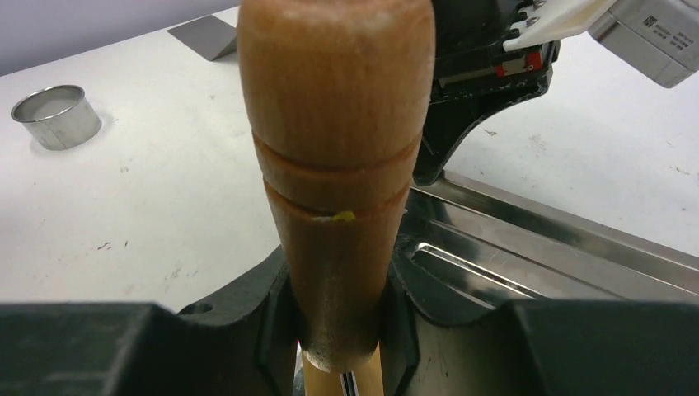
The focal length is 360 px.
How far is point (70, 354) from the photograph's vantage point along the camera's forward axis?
3.0cm

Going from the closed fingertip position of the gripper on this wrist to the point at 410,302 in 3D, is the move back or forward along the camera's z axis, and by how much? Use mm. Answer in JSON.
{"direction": "back", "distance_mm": 68}

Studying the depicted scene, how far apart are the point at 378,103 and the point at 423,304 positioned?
0.047 metres

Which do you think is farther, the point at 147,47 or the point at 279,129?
the point at 147,47

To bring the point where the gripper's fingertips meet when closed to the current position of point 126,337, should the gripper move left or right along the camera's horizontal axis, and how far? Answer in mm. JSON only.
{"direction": "left", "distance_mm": 17}

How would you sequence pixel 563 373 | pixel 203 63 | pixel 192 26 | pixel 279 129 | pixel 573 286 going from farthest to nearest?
pixel 192 26, pixel 203 63, pixel 573 286, pixel 279 129, pixel 563 373

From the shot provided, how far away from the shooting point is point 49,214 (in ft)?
0.923

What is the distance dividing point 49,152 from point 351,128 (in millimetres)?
405

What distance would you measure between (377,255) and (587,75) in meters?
0.405

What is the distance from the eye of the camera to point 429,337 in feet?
0.205

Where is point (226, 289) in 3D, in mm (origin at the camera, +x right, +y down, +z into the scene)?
(-30, 23, 88)

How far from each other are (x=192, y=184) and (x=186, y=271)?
8.5cm

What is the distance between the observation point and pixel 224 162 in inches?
12.25

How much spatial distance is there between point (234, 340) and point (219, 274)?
19.7 centimetres

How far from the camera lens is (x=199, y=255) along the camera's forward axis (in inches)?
9.73

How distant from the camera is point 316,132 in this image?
0.165 feet

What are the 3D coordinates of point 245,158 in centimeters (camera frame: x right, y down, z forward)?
(-8.9, -3.4, 31.3)

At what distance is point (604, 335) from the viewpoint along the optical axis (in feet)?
0.105

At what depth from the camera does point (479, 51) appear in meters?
0.163

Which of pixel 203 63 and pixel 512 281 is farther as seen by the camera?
pixel 203 63

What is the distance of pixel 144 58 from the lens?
1.494 ft

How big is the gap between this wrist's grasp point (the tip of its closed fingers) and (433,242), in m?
0.113

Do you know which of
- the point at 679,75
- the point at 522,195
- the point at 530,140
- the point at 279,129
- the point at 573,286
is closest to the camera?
the point at 279,129

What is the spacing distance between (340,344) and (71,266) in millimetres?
242

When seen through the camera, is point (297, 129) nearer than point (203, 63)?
Yes

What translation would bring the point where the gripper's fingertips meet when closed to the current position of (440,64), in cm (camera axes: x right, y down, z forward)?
(4.9, -8.4, 2.6)

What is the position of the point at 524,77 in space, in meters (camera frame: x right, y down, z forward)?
(0.084, -0.056, 0.167)
